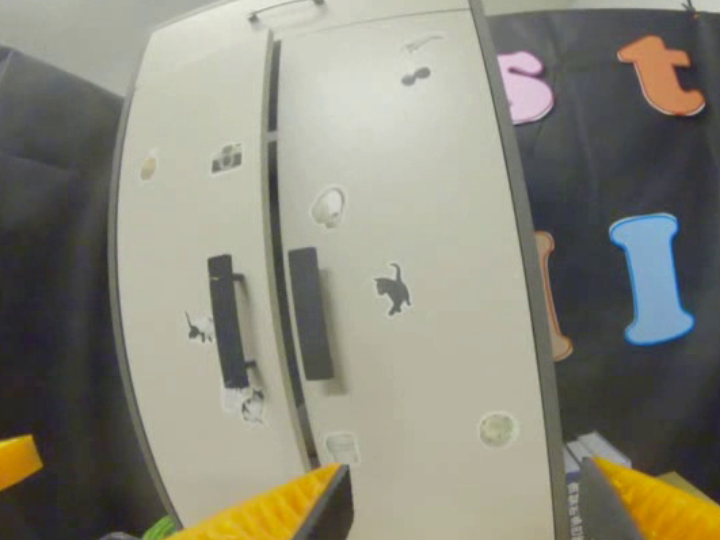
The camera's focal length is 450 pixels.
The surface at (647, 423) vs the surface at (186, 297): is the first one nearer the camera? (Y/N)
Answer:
N
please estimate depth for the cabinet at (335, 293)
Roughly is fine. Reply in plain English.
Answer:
It's roughly 482 millimeters from the lens.
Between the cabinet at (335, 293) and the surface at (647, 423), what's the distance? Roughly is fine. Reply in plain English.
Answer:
863 millimeters
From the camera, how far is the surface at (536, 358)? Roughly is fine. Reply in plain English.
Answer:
Roughly 426 millimeters from the viewpoint.
